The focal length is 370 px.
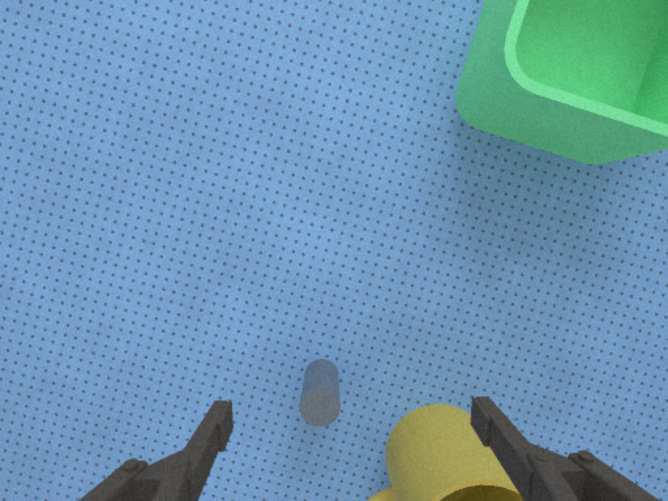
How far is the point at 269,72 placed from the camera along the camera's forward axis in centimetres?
27.7

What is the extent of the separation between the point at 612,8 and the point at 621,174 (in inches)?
4.79

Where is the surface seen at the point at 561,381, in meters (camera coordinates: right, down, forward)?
(0.183, 0.105, 0.297)

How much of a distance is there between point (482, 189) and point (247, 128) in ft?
0.608

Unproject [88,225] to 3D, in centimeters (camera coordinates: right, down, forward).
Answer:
(-18.8, -2.0, 28.4)

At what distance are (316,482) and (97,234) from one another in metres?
0.262

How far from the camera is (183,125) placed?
0.916 ft

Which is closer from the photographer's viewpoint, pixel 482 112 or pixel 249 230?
pixel 482 112

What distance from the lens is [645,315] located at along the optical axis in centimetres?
29.4

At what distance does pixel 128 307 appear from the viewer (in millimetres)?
289

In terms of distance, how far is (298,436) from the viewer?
29.8cm

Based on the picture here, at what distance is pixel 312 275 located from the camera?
0.289 m

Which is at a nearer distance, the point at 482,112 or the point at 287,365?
the point at 482,112

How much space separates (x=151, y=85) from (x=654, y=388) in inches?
18.07

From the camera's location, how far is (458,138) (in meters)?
0.282

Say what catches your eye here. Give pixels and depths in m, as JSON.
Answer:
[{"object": "bin", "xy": [577, 61], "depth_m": 0.276}, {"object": "cylinder", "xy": [320, 393], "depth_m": 0.243}]

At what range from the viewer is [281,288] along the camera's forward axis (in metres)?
0.289
